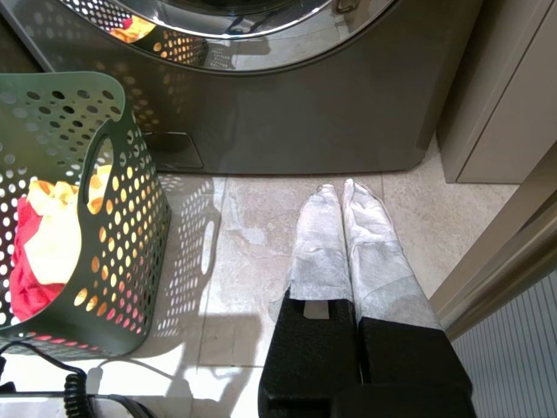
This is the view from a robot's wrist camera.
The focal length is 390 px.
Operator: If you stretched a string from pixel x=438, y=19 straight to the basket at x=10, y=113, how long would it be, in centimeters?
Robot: 66.8
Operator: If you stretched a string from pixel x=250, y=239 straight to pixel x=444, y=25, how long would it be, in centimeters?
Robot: 49.9
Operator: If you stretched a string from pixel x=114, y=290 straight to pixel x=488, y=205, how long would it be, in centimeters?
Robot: 70.5
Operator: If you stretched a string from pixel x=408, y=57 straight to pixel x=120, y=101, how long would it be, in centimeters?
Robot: 44.1
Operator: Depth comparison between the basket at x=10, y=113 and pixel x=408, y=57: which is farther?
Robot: basket at x=10, y=113
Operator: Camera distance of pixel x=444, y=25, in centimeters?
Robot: 51.5
